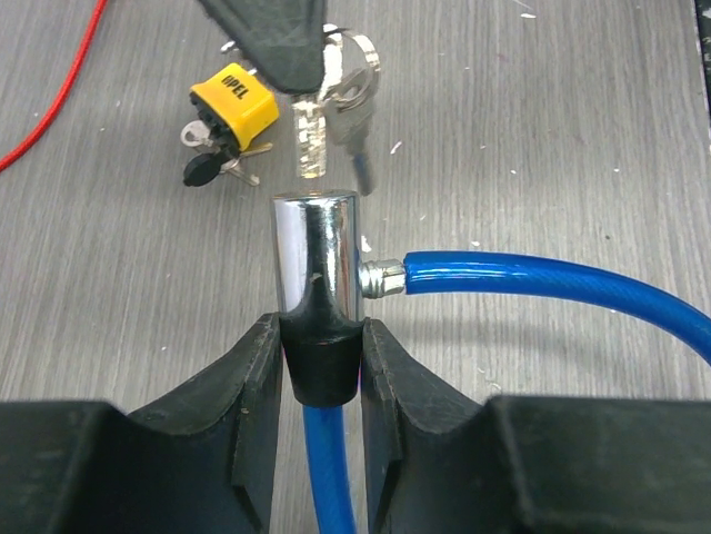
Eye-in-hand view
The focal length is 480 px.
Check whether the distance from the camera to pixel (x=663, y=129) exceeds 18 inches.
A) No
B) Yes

A

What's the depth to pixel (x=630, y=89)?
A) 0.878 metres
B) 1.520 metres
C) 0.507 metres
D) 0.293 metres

D

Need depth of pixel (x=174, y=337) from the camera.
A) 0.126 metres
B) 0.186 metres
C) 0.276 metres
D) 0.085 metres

C

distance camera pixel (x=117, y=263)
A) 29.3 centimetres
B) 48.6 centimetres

A

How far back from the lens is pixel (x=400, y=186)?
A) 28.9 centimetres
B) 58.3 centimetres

A

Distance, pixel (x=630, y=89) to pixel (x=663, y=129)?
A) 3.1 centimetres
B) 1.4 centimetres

A

